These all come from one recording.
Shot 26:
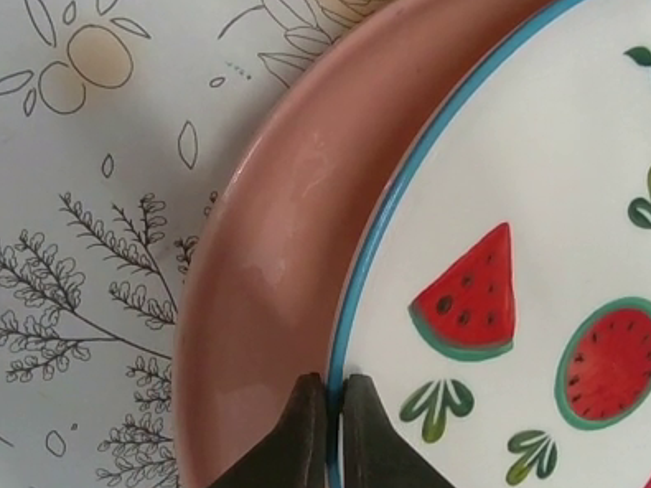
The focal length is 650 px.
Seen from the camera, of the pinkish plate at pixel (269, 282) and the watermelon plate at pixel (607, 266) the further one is the watermelon plate.
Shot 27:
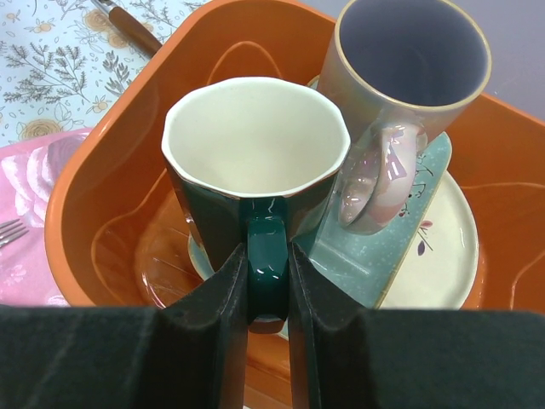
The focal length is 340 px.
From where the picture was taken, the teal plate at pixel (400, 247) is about 0.240 m away.
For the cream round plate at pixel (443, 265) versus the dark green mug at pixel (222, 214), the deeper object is the cream round plate.
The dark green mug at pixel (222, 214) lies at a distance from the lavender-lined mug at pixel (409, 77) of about 0.148 m.
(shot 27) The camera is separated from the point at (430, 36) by 0.191 m.
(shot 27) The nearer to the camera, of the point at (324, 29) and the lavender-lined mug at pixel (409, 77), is the lavender-lined mug at pixel (409, 77).
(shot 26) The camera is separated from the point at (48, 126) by 0.135 m.
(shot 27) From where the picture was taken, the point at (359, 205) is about 0.231 m away.
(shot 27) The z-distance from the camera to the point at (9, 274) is 0.304 m.
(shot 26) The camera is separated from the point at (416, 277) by 0.154 m.
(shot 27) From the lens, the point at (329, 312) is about 0.075 m away.
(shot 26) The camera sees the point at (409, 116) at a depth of 0.152 m.
